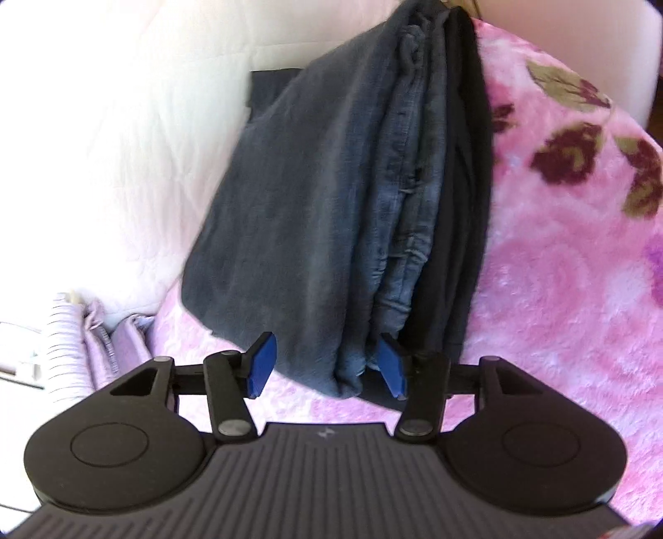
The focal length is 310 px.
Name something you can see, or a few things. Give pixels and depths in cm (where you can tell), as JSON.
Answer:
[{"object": "folded jeans", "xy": [331, 215]}, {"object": "pink blanket", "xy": [560, 270], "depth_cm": 15.6}]

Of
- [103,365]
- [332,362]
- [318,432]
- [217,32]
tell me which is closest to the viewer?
[318,432]

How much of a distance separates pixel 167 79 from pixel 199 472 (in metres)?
0.452

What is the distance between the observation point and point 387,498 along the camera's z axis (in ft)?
0.142

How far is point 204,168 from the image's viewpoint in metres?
0.416

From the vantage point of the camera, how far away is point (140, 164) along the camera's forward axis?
15.24 inches

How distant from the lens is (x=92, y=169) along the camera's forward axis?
1.233ft

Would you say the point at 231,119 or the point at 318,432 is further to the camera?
the point at 231,119

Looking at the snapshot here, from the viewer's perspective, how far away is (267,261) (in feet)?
0.607

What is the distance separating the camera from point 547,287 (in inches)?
6.34

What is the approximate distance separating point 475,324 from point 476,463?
0.164 meters

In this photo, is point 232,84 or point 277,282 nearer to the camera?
point 277,282

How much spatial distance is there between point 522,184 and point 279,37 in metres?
0.338

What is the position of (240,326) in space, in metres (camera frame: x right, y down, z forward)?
(-0.057, 0.035, 0.187)

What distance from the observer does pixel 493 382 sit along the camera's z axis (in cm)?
7.6

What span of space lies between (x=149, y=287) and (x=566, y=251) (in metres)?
0.668

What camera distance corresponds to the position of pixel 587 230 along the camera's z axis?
143 millimetres

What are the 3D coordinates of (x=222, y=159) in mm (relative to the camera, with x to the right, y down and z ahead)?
(-161, -165, 414)
